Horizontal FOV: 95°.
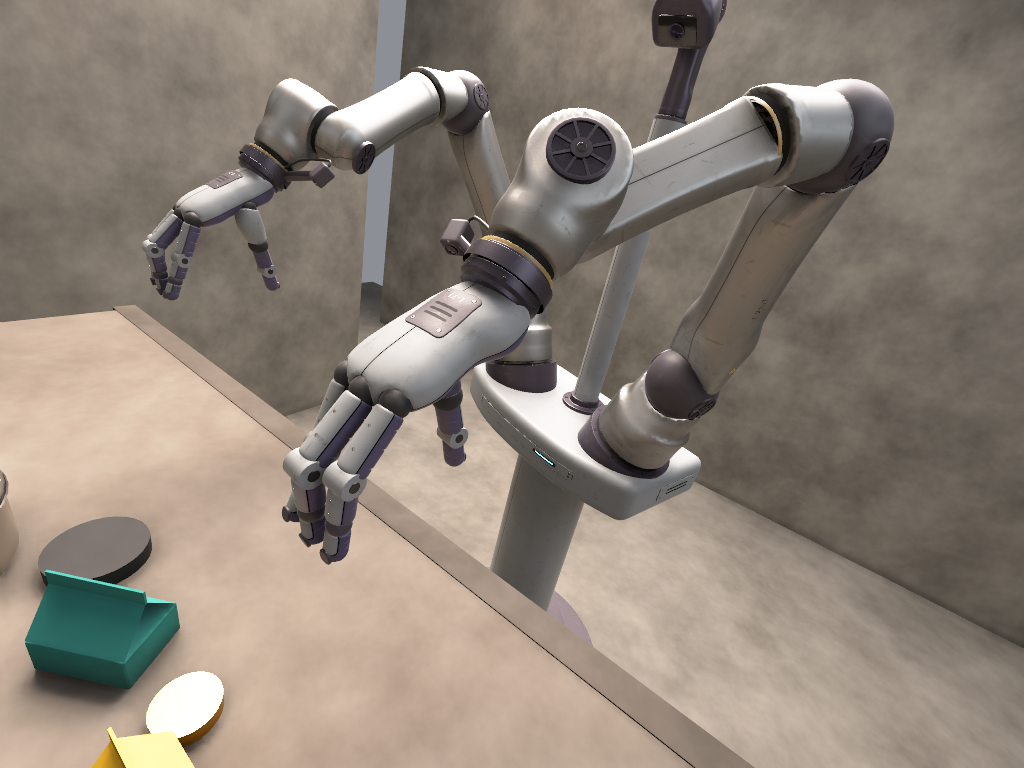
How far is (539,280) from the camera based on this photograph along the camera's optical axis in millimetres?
295

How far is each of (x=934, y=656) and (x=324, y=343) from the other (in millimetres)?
2640

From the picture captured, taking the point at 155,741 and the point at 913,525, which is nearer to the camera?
the point at 155,741

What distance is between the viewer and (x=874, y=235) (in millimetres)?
1695

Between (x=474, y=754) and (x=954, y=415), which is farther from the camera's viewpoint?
(x=954, y=415)

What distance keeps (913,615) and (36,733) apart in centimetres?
246.2

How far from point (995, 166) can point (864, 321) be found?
574 millimetres

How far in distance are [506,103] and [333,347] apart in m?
1.512

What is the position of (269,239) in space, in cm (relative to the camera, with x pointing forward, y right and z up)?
(173.2, -90.1, 53.7)

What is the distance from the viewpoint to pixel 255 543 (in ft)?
1.803

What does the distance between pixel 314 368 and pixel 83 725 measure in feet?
6.202

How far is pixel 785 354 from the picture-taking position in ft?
6.408

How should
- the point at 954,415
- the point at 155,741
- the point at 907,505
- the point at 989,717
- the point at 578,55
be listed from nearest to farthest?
the point at 155,741 → the point at 989,717 → the point at 954,415 → the point at 907,505 → the point at 578,55

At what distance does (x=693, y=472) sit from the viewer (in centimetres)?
86.5

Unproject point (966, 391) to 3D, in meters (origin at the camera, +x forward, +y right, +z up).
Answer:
(1.659, 1.617, -0.027)

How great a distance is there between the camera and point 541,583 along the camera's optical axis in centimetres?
107.1

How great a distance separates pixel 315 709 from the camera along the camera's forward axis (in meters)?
0.409

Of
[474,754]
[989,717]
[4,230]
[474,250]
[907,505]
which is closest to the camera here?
[474,250]

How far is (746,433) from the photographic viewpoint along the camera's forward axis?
212.3cm

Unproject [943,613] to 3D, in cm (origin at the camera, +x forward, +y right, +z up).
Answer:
(183.3, 169.6, -90.2)

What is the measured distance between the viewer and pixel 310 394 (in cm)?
218.0

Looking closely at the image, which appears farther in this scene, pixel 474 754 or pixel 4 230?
pixel 4 230

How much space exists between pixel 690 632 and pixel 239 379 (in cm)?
189.1
